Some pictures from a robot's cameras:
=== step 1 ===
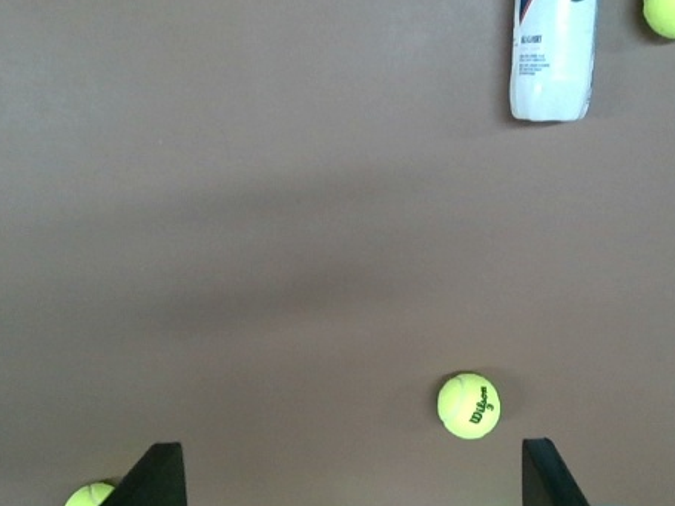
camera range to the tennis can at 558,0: 46.5 centimeters.
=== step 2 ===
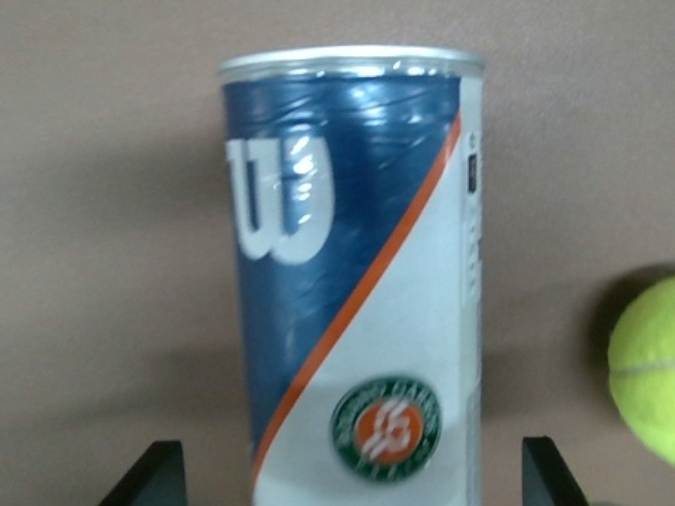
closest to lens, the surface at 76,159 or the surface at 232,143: The surface at 232,143.
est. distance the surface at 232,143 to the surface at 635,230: 14.8 centimeters.
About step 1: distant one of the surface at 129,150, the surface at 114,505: The surface at 129,150.
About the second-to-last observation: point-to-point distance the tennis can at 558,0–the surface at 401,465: 53.1 centimeters.
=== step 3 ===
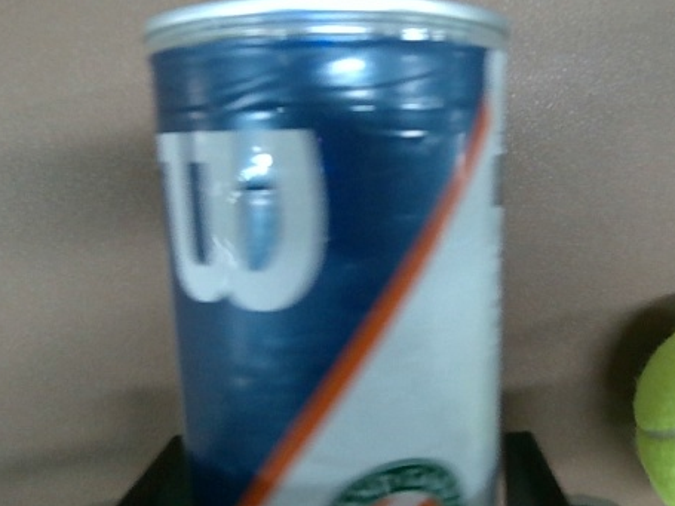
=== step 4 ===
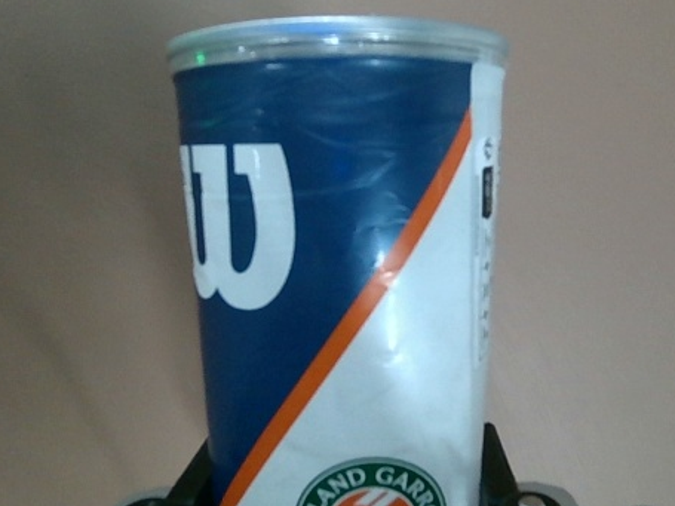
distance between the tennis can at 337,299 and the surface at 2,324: 26.3 centimeters.
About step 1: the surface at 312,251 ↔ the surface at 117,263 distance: 21.6 centimeters.
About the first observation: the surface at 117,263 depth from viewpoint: 65.6 centimeters.
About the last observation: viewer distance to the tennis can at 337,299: 10.3 centimeters.
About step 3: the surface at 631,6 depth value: 14.8 centimeters.
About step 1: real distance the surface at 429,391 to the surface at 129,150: 41.9 centimeters.
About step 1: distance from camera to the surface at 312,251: 62.7 centimeters.
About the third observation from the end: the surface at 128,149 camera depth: 20.9 centimeters.
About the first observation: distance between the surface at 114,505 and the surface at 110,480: 69.5 centimeters.
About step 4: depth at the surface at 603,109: 28.8 centimeters.
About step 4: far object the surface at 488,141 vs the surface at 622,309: The surface at 622,309.
